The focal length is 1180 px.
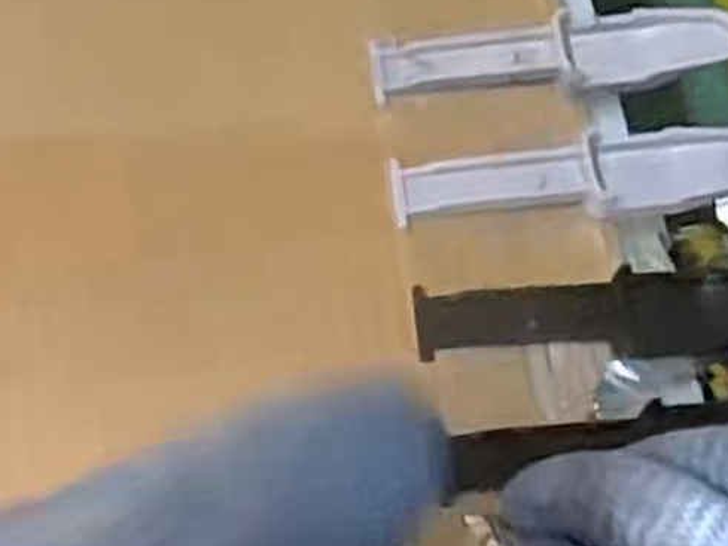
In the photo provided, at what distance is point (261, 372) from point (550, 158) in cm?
10.2

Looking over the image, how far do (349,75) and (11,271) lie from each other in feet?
0.374

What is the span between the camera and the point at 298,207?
1.088 feet

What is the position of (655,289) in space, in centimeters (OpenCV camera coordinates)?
(7.6, 0.5, 31.9)

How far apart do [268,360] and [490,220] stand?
7.4 centimetres

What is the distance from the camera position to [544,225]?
0.332 meters

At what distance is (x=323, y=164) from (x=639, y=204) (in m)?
0.088

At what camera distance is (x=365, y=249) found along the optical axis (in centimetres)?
32.7

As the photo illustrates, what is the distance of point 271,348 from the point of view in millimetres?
310

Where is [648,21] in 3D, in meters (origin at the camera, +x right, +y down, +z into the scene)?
(0.083, -0.074, 0.364)

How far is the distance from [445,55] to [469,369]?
9.7 centimetres

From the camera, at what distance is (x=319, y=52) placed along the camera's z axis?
1.166 feet

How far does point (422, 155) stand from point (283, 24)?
6.1cm

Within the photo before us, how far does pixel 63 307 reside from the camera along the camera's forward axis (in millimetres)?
309

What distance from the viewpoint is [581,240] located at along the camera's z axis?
0.332 m

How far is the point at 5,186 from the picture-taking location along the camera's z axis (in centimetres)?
32.5

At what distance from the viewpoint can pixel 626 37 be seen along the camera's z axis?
36.1cm

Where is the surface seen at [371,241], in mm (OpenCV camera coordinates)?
(2, -8, 329)
